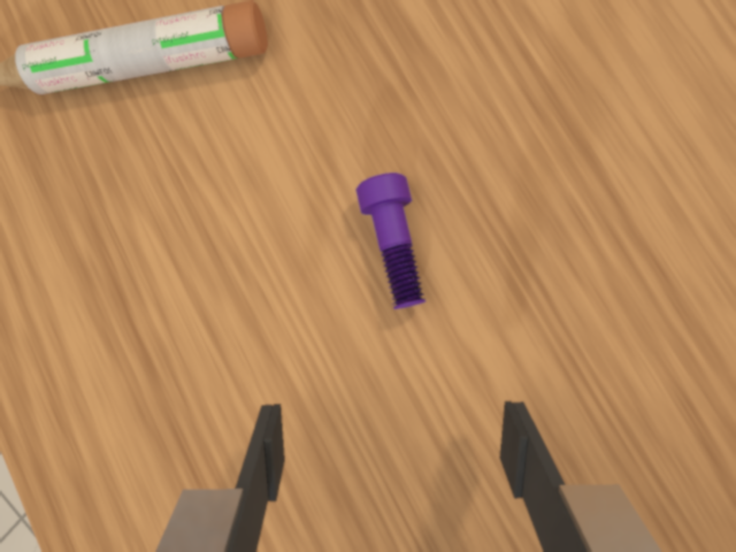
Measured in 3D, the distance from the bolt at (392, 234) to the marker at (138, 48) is 4.6 in.
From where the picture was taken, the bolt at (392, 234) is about 7.2 in away.
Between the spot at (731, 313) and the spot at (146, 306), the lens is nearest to the spot at (731, 313).
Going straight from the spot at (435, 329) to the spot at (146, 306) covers 4.3 in.
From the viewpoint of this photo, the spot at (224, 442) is 7.8 in away.
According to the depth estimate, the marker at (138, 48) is 7.9 in from the camera.
